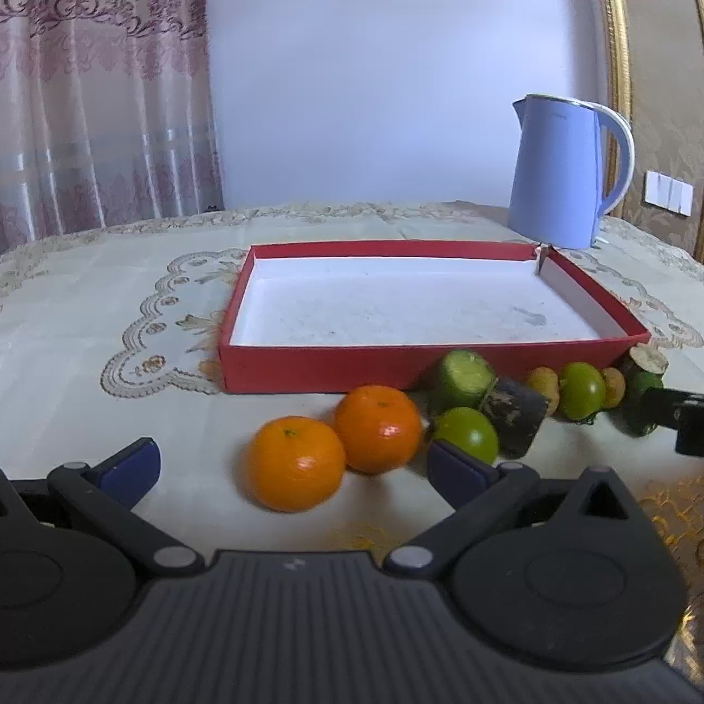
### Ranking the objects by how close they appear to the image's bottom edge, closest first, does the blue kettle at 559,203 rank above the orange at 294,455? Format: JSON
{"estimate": "no"}

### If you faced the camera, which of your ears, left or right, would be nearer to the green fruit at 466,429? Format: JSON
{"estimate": "left"}

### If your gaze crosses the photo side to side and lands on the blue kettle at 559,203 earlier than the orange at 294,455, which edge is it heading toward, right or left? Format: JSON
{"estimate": "left"}

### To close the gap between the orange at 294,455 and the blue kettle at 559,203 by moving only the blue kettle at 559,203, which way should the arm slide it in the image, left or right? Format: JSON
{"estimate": "left"}

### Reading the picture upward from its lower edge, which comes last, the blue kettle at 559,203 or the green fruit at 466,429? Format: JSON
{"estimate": "the blue kettle"}

